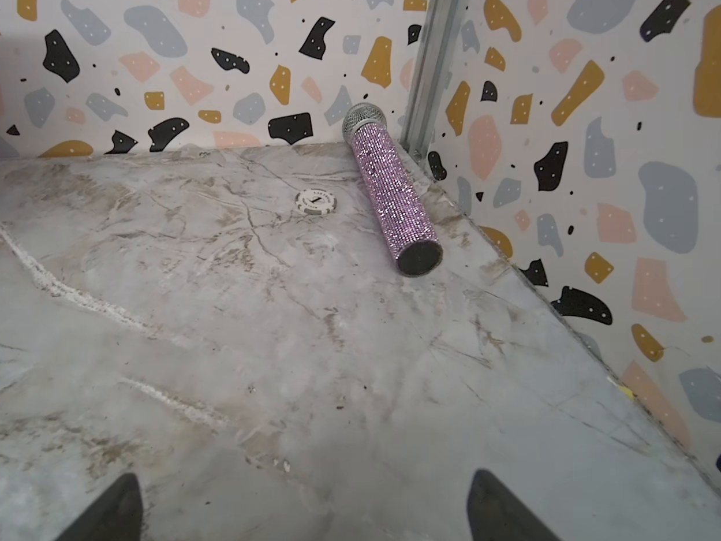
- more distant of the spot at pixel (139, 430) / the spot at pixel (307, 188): the spot at pixel (307, 188)
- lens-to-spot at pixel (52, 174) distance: 13.4 inches
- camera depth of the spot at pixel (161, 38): 14.9 inches
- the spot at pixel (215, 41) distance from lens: 15.8 inches
